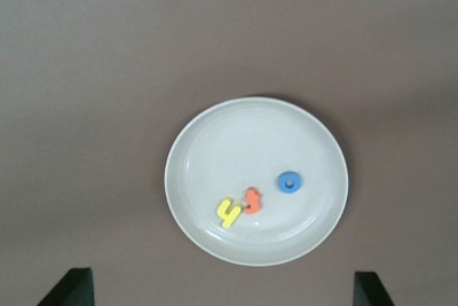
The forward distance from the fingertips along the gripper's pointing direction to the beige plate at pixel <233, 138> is 32 centimeters.
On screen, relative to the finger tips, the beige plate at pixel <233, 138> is higher.
